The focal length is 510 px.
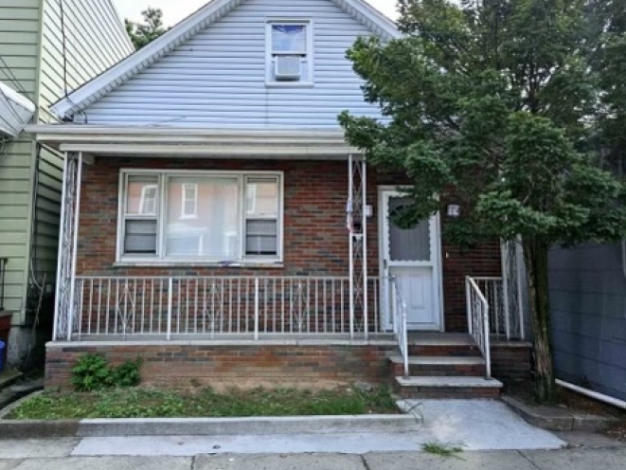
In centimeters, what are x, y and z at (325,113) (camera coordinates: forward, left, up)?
(889, -21, 212)

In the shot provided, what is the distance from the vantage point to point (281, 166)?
8238 millimetres

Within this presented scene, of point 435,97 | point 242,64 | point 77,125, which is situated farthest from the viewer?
point 242,64

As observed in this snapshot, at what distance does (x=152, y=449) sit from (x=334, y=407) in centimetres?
198

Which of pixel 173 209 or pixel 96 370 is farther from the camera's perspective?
pixel 173 209

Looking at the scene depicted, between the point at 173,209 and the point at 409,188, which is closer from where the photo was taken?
the point at 409,188

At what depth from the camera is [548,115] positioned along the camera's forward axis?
5.52m

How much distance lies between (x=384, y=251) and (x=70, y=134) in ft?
16.4

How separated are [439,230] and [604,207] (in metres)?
3.23

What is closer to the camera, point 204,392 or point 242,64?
point 204,392

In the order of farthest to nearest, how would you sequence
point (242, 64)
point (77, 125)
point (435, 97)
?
point (242, 64) → point (77, 125) → point (435, 97)

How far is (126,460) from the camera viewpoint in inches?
177

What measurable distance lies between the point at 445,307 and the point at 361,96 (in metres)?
3.87

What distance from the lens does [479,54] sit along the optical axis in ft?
19.4

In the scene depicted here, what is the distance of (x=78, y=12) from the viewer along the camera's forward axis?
9.82 m

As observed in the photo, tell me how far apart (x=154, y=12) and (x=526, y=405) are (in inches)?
994

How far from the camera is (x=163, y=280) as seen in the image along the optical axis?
7705mm

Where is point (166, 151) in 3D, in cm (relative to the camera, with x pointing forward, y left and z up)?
(731, 213, 122)

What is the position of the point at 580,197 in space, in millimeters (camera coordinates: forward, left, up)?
(5194, -2629, 372)

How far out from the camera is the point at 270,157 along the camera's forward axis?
782 cm

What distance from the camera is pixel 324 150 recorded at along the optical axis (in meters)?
7.43

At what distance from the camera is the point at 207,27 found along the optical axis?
9.07 meters

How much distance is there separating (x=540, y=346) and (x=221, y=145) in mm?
4880
